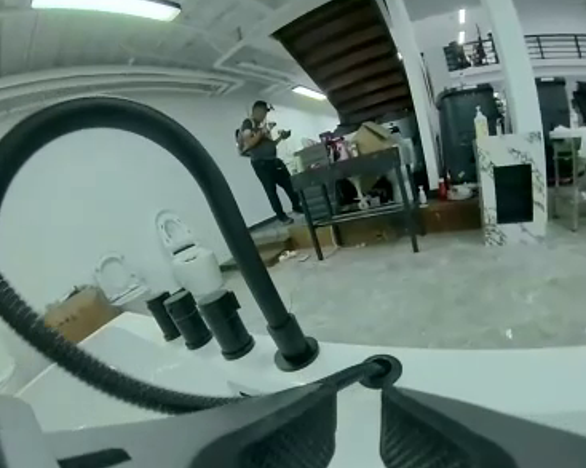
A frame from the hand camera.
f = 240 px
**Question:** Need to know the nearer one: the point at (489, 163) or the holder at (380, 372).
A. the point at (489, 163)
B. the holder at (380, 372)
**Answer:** B

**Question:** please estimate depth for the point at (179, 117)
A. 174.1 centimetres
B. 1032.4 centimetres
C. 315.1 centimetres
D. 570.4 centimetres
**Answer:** C

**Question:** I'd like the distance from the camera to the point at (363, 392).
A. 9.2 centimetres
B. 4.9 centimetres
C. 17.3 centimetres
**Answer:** C

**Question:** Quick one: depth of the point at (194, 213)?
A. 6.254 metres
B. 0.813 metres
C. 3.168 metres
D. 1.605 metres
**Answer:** C

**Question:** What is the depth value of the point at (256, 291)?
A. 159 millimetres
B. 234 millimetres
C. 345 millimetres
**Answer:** B

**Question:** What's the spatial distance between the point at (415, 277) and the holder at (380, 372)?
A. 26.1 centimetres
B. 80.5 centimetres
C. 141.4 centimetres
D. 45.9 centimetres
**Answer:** C

